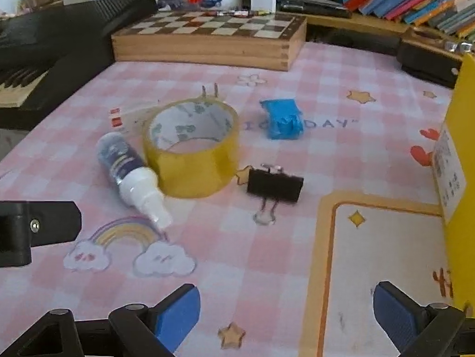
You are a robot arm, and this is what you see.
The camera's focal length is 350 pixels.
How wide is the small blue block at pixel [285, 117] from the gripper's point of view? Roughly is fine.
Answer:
0.03 meters
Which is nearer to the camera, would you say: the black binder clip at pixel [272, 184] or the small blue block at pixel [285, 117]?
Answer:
the black binder clip
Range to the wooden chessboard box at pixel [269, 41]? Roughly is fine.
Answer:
0.43 meters
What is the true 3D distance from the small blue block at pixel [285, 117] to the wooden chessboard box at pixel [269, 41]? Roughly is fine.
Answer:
0.17 meters
